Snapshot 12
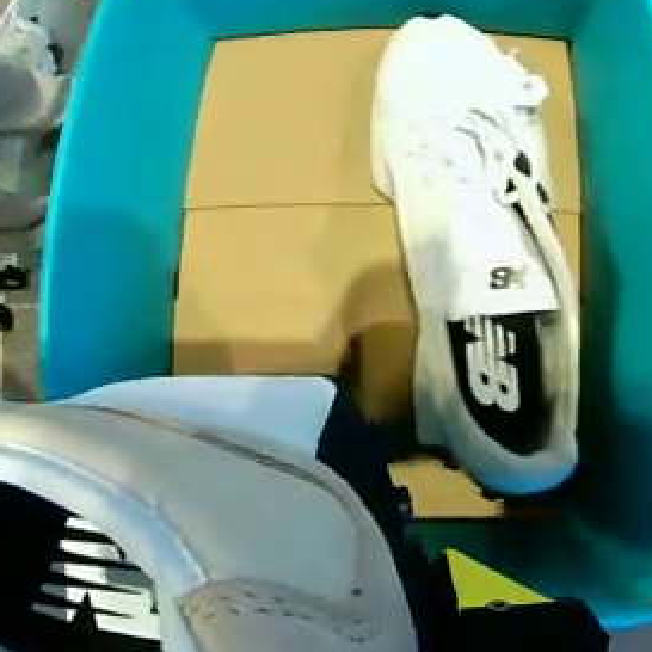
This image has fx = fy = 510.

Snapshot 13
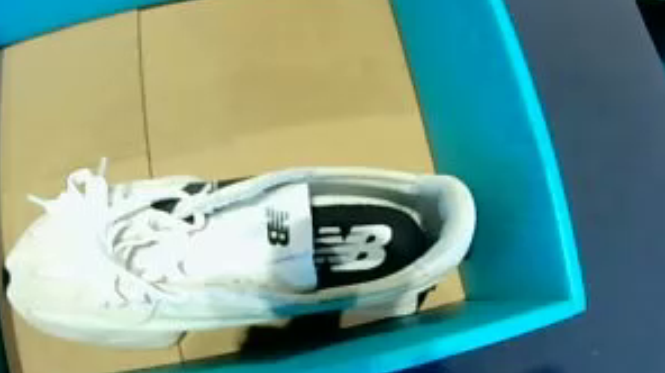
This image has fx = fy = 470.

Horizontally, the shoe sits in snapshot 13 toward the left.
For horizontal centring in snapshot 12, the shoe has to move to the left.
